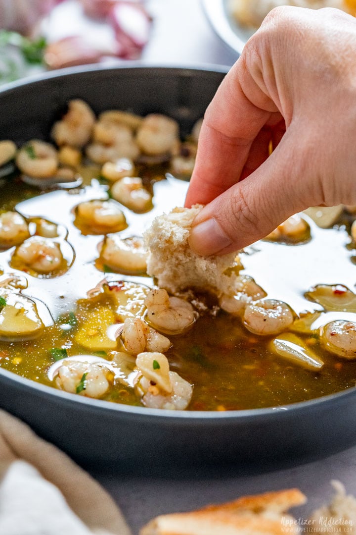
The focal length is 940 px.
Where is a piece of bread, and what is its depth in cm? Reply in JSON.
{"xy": [184, 260], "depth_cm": 35.2}
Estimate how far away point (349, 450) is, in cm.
32.0
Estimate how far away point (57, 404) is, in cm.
28.7
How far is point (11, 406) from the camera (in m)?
0.301
